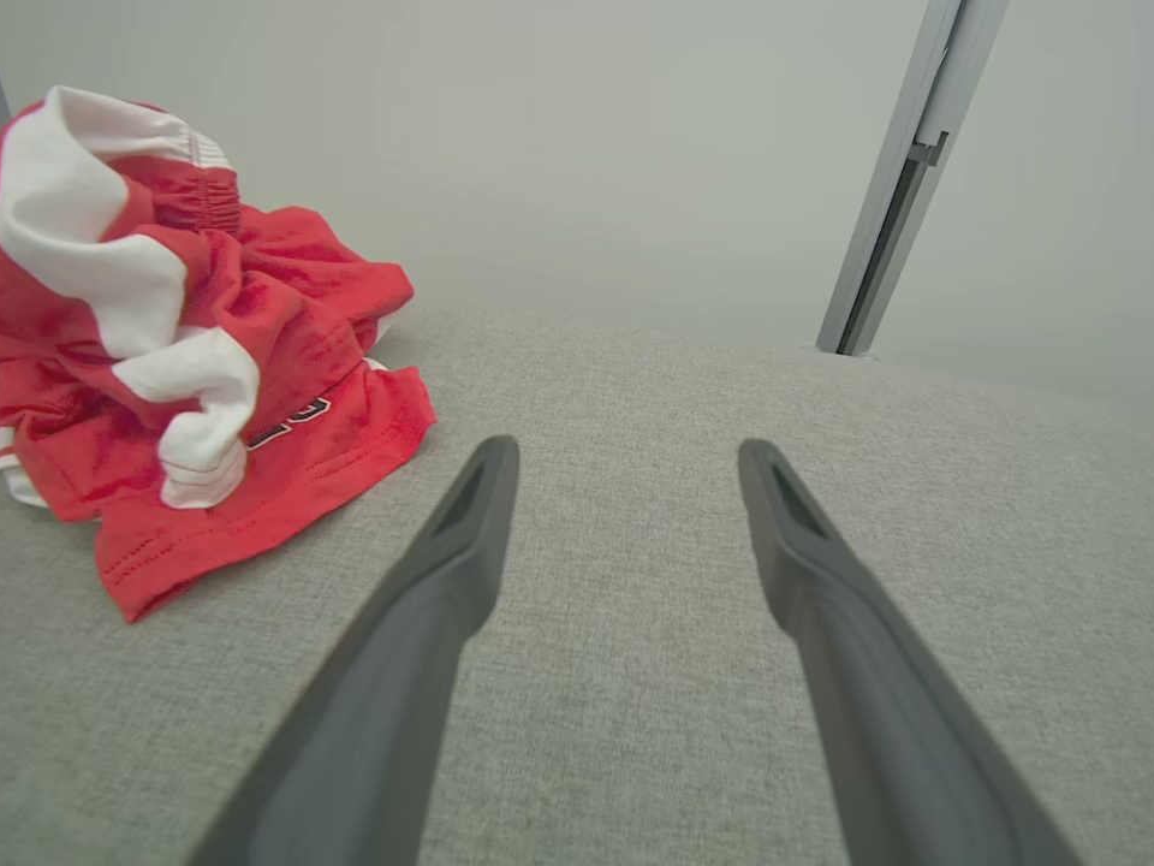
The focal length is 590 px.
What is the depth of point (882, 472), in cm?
29.3
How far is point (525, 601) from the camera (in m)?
0.202
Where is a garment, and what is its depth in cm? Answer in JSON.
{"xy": [166, 316], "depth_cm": 19.4}
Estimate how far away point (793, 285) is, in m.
0.692
